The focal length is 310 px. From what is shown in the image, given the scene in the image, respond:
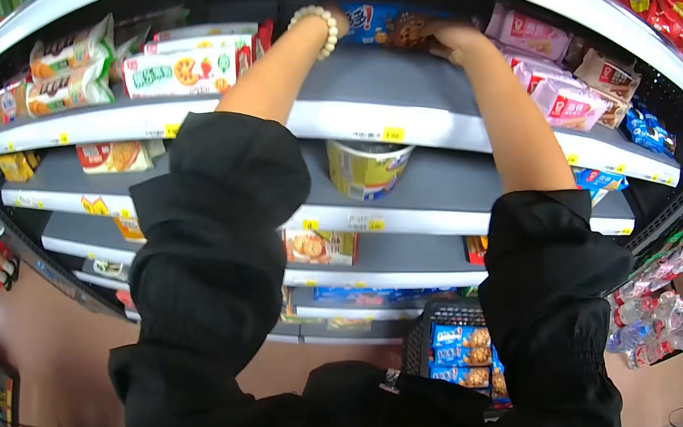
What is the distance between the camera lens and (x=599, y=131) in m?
0.36

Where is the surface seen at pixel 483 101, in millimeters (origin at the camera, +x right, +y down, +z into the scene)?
(150, -118, 284)

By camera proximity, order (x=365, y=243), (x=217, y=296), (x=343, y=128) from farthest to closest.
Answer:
1. (x=365, y=243)
2. (x=343, y=128)
3. (x=217, y=296)

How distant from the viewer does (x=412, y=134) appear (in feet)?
1.12

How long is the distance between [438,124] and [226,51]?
0.856 feet

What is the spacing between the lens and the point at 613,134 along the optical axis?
364 mm

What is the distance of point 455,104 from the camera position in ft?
1.12

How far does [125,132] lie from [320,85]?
0.919ft

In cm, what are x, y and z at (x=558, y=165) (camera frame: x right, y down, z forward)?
(18.9, -4.1, 21.6)

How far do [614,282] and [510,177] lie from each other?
0.462 feet

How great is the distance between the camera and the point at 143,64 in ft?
0.97

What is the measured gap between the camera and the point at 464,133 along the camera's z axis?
1.140 ft

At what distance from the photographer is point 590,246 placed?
0.16 meters

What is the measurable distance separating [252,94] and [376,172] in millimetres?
245

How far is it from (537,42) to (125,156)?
764 millimetres

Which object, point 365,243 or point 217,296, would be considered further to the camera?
point 365,243

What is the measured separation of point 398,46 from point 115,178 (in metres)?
0.61

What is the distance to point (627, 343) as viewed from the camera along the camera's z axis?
47.38 inches

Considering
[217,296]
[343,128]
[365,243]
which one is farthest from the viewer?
[365,243]

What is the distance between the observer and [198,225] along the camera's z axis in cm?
17.1

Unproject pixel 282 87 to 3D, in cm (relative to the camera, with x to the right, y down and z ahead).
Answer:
(-5.2, -10.8, 24.6)

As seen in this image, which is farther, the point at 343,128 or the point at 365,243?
the point at 365,243
